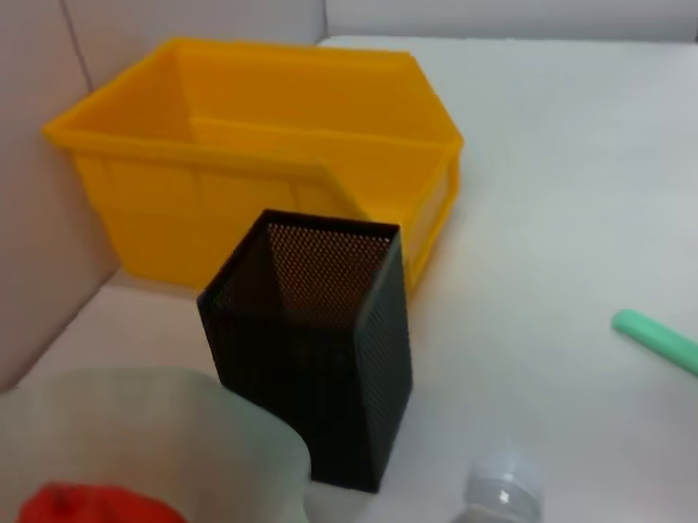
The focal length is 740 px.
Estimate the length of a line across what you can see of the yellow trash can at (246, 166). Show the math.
Physical span ≈ 24.4 cm
Edge pixels: (71, 156), (457, 180)
Span in the image = √((457 − 71)² + (180 − 156)²) = 387 px
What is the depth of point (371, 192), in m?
0.54
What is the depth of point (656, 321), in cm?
42.3
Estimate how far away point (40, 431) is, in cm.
35.5
